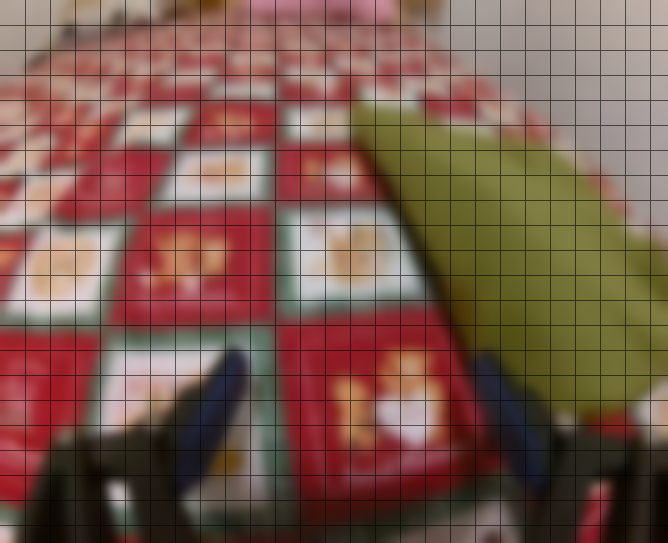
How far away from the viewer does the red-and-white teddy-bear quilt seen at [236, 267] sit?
It's roughly 7 in from the lens.
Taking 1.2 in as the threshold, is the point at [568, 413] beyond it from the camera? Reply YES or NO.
YES
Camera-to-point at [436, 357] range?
I'd estimate 6 in.
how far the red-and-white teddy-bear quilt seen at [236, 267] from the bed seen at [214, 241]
Roughly 1 in in a straight line.
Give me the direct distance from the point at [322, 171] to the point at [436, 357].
It comes to 6 in.
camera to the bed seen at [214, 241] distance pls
Roughly 7 in from the viewpoint.
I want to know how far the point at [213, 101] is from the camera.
The point at [213, 101] sits about 13 in away.
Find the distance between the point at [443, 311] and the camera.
The camera is 7 in from the point at [443, 311].
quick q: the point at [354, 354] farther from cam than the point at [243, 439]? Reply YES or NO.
YES
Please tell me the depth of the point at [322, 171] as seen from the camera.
It's 10 in away.
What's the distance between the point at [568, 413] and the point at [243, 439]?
roughly 4 in
